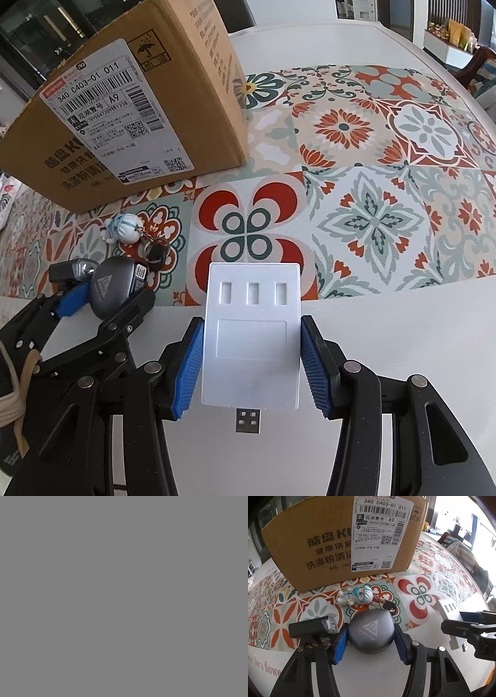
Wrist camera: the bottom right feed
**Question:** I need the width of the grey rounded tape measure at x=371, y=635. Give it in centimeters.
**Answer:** roughly 5.2 cm

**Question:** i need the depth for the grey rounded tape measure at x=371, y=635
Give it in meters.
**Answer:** Around 0.094 m.

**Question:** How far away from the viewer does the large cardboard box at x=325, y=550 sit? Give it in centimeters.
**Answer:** Estimated at 10.1 cm.

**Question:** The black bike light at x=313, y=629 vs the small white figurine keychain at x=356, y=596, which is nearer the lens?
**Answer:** That would be the black bike light.

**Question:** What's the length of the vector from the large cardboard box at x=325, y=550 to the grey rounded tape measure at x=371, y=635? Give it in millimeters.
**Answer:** I get 118 mm.

